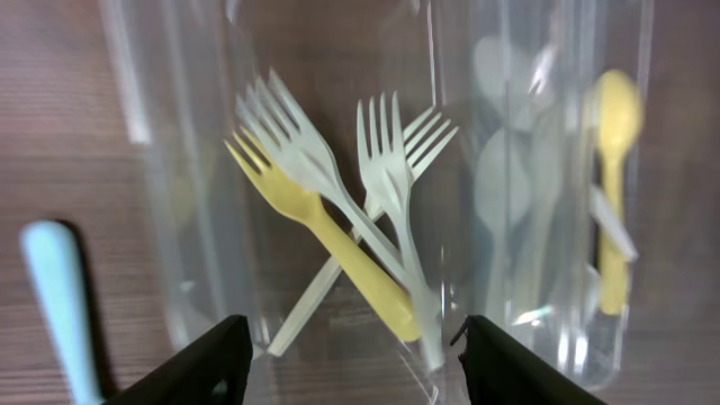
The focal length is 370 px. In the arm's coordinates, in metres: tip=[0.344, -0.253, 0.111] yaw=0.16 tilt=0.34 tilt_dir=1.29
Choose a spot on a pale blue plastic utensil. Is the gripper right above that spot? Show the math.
Pale blue plastic utensil: at (48, 245)
Spot straight below the gripper: (329, 232)
Error right in the picture ~ -0.145 m
Error up in the picture ~ -0.003 m
Picture right, in the arm's axes = (cos(yaw), sin(yaw)) = (cos(0.16), sin(0.16)) = (0.987, 0.159)
Picture up, in the arm's axes = (-sin(yaw), cos(yaw)) = (-0.159, 0.987)
Move = error right * picture right + error up * picture up = -0.145 * (0.987, 0.159) + (-0.003) * (-0.159, 0.987) = (-0.143, -0.026) m
New position = tip + move = (0.344, -0.253) + (-0.143, -0.026) = (0.201, -0.279) m
Distance to move = sqrt((-0.143)**2 + (-0.026)**2) = 0.145 m
Lined up (within 0.02 m)? 0.145 >= 0.02, so no
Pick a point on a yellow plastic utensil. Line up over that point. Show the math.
Yellow plastic utensil: at (296, 201)
Spot straight below the gripper: (329, 232)
Error right in the picture ~ -0.018 m
Error up in the picture ~ 0.018 m
Picture right, in the arm's axes = (cos(yaw), sin(yaw)) = (cos(0.16), sin(0.16)) = (0.987, 0.159)
Picture up, in the arm's axes = (-sin(yaw), cos(yaw)) = (-0.159, 0.987)
Move = error right * picture right + error up * picture up = -0.018 * (0.987, 0.159) + 0.018 * (-0.159, 0.987) = (-0.021, 0.015) m
New position = tip + move = (0.344, -0.253) + (-0.021, 0.015) = (0.323, -0.238) m
Distance to move = sqrt((-0.021)**2 + 0.015**2) = 0.026 m
Lined up to begin with (within 0.02 m)? 0.026 >= 0.02, so no
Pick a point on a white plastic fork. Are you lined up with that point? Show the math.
White plastic fork: at (384, 163)
Spot straight below the gripper: (329, 232)
Error right in the picture ~ 0.032 m
Error up in the picture ~ 0.038 m
Picture right, in the arm's axes = (cos(yaw), sin(yaw)) = (cos(0.16), sin(0.16)) = (0.987, 0.159)
Picture up, in the arm's axes = (-sin(yaw), cos(yaw)) = (-0.159, 0.987)
Move = error right * picture right + error up * picture up = 0.032 * (0.987, 0.159) + 0.038 * (-0.159, 0.987) = (0.026, 0.043) m
New position = tip + move = (0.344, -0.253) + (0.026, 0.043) = (0.370, -0.210) m
Distance to move = sqrt(0.026**2 + 0.043**2) = 0.050 m
Lined up (within 0.02 m)? 0.050 >= 0.02, so no
